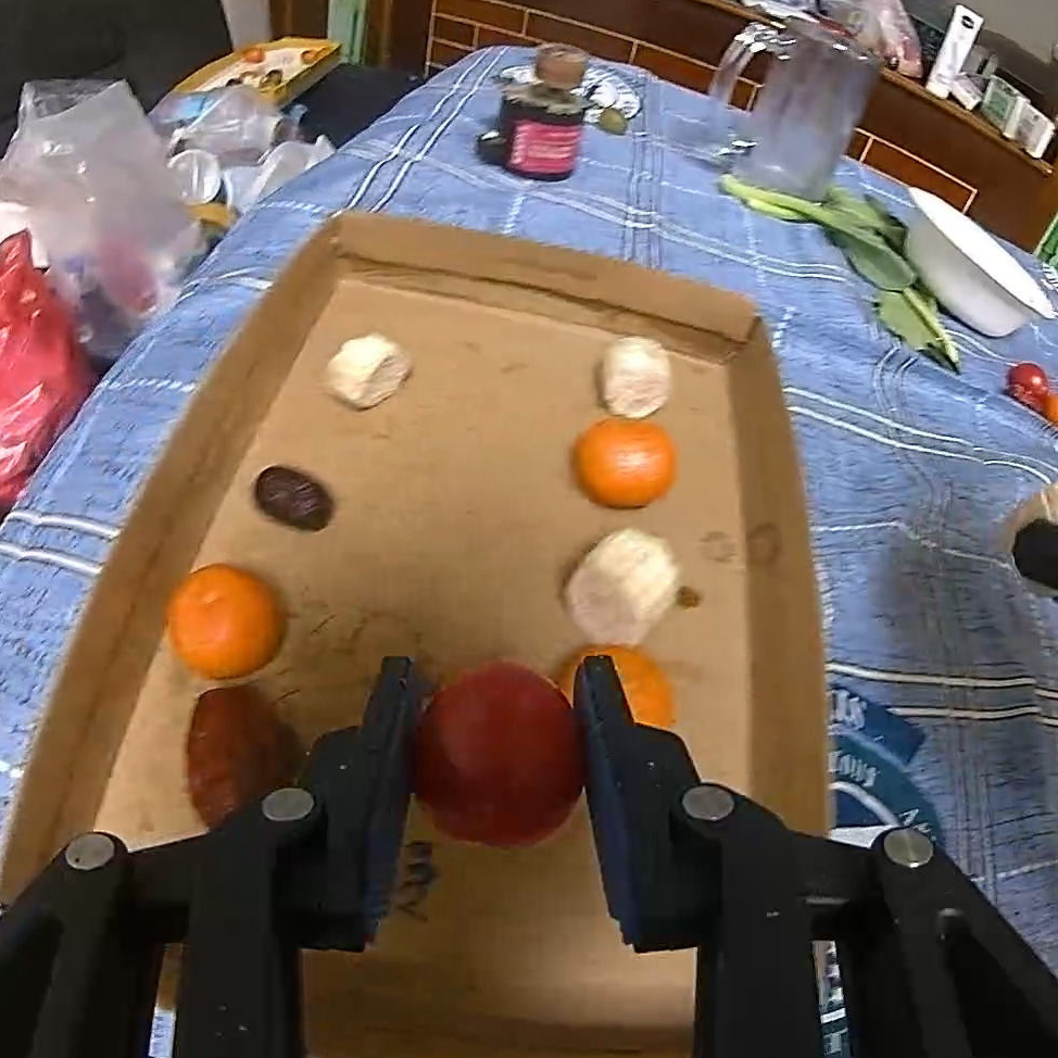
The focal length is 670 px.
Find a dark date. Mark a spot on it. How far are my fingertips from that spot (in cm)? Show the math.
Where the fingertips would meet: at (497, 674), depth ≈ 13.1 cm
Dark date: at (287, 492), depth ≈ 20.9 cm
Forward = object depth - fingertip depth = 20.9 - 13.1 = 7.8 cm
Right of the fingertips ≈ -6.8 cm
Down from the fingertips ≈ -3.7 cm
Distance = sqrt(forward^2 + right^2 + down^2) = sqrt(7.8^2 + (-6.8)^2 + (-3.7)^2) = 11.0 cm
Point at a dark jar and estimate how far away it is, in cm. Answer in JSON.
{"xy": [534, 139], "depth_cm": 37.8}
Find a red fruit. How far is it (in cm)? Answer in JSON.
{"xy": [499, 757], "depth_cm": 9.8}
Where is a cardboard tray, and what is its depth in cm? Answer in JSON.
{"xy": [499, 978], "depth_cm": 14.6}
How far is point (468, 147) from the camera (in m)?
0.408
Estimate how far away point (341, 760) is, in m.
0.086
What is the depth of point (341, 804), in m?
0.078
